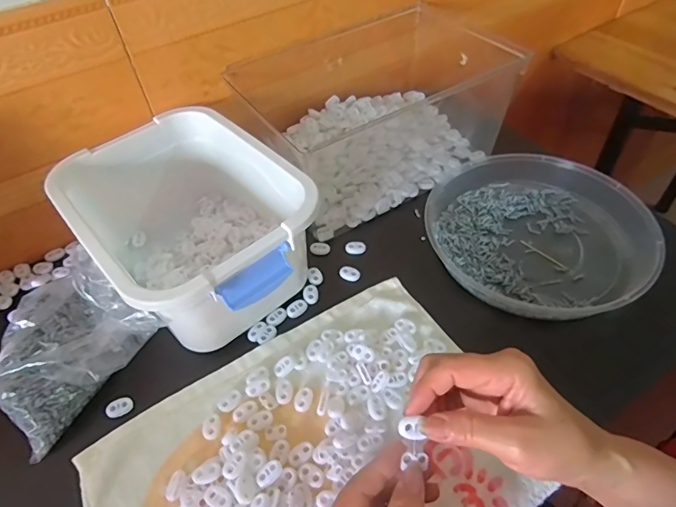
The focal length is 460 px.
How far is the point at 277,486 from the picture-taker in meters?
0.359

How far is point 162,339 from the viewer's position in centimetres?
44.9

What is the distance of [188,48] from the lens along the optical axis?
0.508 metres

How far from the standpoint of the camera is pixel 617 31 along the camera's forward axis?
0.889 meters

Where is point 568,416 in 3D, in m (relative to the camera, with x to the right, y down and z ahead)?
(0.140, 0.099, 0.281)

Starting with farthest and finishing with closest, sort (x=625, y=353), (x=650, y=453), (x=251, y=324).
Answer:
(x=625, y=353) > (x=251, y=324) > (x=650, y=453)

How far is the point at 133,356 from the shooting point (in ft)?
1.419

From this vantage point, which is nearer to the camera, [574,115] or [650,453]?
[650,453]

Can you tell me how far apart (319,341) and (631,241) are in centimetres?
36.8

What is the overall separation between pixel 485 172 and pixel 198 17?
0.379 m

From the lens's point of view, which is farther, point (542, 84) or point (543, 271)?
point (542, 84)

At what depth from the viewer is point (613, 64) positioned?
2.662ft

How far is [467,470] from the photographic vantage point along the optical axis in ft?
1.202

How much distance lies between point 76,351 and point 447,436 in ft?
1.095

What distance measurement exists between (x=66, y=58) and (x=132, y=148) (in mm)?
106

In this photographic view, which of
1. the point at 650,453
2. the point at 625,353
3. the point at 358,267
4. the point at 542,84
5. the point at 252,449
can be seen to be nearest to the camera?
the point at 650,453

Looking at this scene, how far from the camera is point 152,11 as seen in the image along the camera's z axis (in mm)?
468

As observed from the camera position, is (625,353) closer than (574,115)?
Yes

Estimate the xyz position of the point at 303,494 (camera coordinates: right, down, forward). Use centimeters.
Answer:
(-2.7, 18.6, 35.7)

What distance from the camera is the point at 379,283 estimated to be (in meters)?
0.496

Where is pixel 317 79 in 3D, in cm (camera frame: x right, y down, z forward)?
(-2.8, -23.6, 63.0)

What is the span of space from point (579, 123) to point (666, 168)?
0.335m

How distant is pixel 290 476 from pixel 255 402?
73 mm
